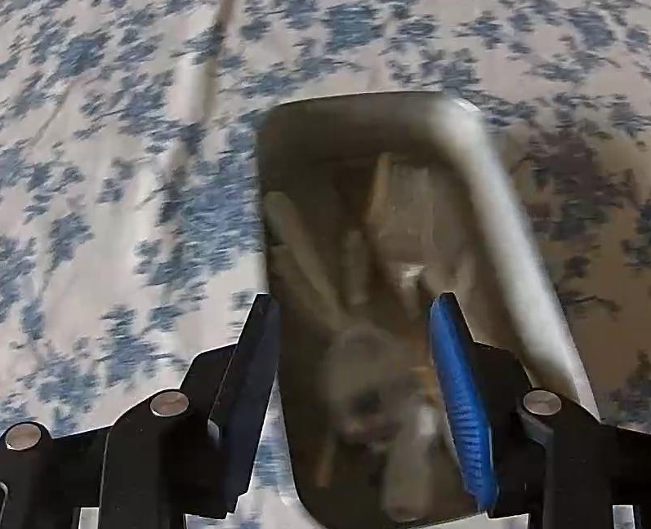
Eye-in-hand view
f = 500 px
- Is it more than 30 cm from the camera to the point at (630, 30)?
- yes
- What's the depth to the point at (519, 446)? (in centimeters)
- That's 7.2 cm.
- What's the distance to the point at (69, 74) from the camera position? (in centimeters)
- Maybe 34.2 cm.
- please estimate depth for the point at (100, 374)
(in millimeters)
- Estimated at 238 mm.
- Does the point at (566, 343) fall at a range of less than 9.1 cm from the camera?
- no
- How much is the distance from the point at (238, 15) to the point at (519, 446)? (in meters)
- Close to 0.397 m.
